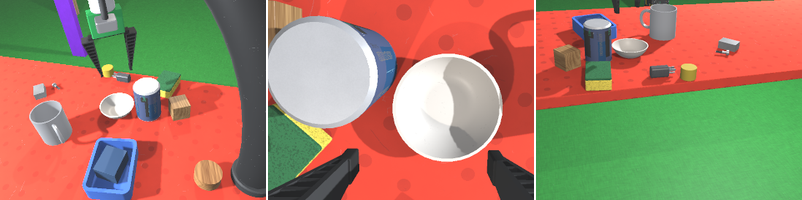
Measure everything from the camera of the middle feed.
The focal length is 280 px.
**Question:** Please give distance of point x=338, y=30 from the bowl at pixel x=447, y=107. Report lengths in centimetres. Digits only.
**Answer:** 14.8

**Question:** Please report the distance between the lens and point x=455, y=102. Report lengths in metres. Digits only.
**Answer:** 0.289

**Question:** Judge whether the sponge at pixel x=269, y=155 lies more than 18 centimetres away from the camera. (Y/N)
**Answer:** Y

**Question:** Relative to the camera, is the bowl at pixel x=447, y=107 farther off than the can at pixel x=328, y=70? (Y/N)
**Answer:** Y

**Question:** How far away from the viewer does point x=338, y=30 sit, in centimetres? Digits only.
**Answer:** 18.3

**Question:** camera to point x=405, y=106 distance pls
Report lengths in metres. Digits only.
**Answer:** 0.282

